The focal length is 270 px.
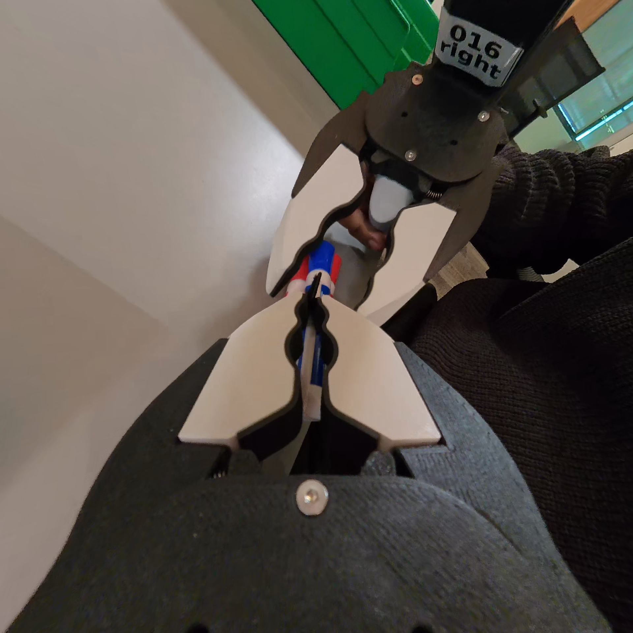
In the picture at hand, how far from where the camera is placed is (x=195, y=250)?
0.168 metres

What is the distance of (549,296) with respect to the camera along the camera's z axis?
0.243m

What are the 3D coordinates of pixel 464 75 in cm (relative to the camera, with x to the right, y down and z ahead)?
(7.7, -12.5, 13.7)

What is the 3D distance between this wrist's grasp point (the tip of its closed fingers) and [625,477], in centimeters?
20.9

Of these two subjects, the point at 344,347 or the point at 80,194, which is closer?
the point at 344,347

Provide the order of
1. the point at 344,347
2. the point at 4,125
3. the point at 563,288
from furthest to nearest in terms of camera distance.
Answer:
1. the point at 563,288
2. the point at 4,125
3. the point at 344,347

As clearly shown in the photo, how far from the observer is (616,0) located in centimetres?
171.3

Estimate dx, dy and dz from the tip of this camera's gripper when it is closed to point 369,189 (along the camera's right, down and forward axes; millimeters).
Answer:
(37, -77, 35)

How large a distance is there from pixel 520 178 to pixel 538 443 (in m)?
0.263

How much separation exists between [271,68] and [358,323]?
33.0 cm

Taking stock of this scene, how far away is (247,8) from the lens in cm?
29.8

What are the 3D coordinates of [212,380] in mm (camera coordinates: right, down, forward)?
(-31, 19, 79)

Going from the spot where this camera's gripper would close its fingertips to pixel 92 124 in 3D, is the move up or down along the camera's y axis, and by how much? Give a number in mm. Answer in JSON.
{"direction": "up", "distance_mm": 106}

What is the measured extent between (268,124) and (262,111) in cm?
1.4

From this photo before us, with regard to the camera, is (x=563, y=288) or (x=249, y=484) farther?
(x=563, y=288)

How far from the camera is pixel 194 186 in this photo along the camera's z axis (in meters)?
0.183

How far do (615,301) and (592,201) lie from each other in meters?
0.148

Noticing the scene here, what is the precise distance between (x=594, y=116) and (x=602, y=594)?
19.984ft

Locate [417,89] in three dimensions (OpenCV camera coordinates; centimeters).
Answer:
(5.5, -12.3, 14.4)

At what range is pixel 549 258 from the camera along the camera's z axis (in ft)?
1.087

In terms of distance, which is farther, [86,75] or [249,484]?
[86,75]

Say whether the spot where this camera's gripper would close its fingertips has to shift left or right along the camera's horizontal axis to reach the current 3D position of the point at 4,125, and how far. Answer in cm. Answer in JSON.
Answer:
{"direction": "left", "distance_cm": 15.5}

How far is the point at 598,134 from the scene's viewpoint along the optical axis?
372.7 cm

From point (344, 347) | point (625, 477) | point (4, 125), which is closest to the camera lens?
point (344, 347)

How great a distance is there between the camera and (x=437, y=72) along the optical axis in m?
0.143

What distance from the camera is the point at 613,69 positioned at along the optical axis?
11.742ft

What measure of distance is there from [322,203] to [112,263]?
117 millimetres
